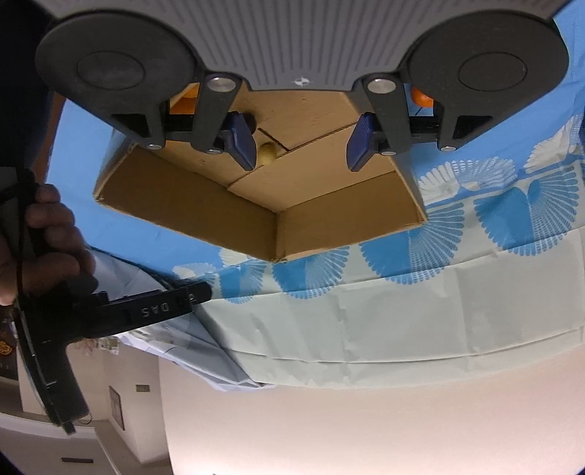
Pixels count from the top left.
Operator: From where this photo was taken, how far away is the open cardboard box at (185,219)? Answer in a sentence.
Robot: Its depth is about 14.4 in.
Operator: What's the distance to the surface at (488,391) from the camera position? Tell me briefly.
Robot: Depth: 20.8 in.
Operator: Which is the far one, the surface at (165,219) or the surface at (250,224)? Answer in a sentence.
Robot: The surface at (250,224) lies farther out.
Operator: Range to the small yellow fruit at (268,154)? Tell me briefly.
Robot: Looks like 13.9 in.
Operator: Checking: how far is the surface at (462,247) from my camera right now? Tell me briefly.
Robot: About 20.5 in from the camera.
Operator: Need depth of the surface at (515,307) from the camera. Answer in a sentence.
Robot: That's 17.1 in.
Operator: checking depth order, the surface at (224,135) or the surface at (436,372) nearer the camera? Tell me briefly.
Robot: Looks like the surface at (224,135).
